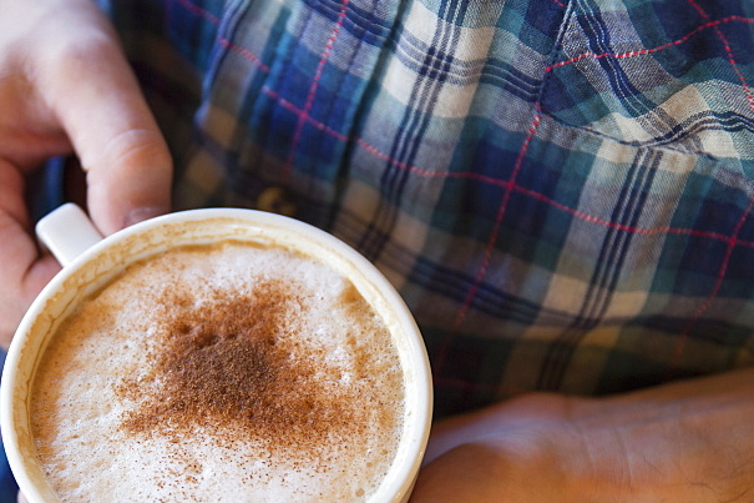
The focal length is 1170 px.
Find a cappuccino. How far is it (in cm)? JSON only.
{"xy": [219, 405], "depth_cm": 29.3}
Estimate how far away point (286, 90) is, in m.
0.350
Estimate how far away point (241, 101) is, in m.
0.362
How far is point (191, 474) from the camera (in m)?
0.284
